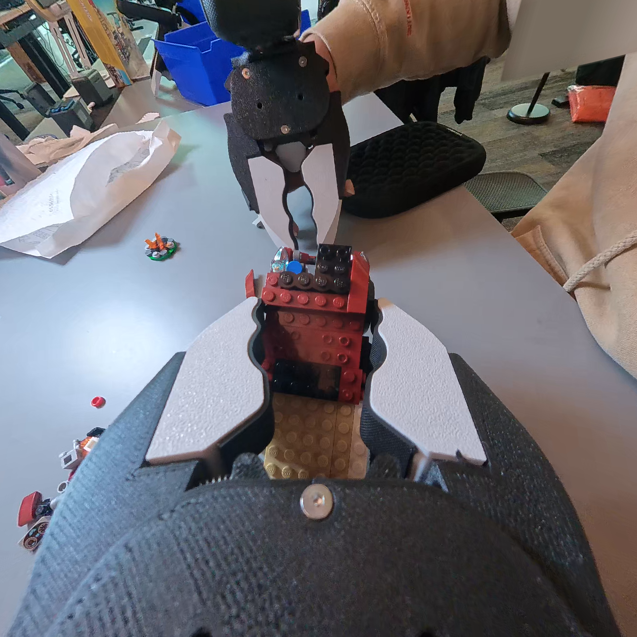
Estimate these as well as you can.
Tell me the distance from the viewpoint to the surface at (268,82).
[1] 0.360 meters
[2] 0.189 meters
[2]
What distance is the surface at (474,396) from the camera at?
[1] 0.076 meters
[2] 0.043 meters
[1]
Relative to the camera, is the surface at (350,363) nearer than the surface at (498,302)?
[1] No
[2] Yes
[2]
Depth to the surface at (394,43), please.
[1] 0.126 meters
[2] 0.064 meters
[3] 0.482 meters
[4] 0.246 meters
[4]
Where along the depth axis is the surface at (464,375), counting from the camera?
[1] 0.044 meters
[2] 0.083 meters
[2]
